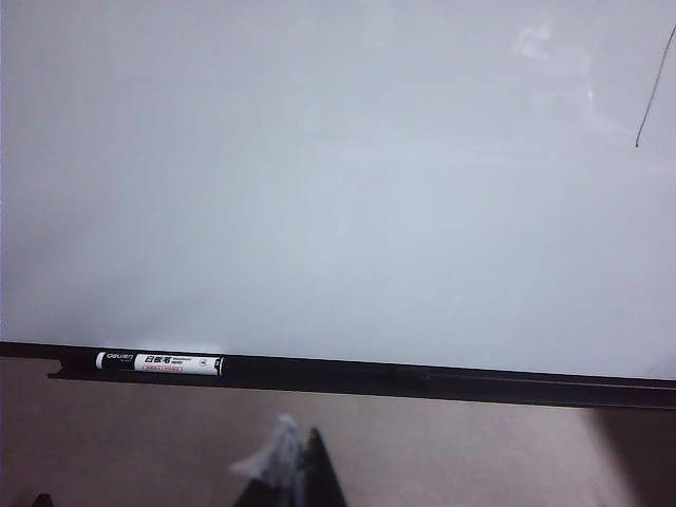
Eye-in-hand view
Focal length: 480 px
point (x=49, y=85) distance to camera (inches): 14.3
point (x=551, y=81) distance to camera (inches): 13.5
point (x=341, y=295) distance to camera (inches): 16.9
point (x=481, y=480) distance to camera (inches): 45.4
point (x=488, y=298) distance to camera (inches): 16.6
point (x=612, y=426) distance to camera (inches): 51.9
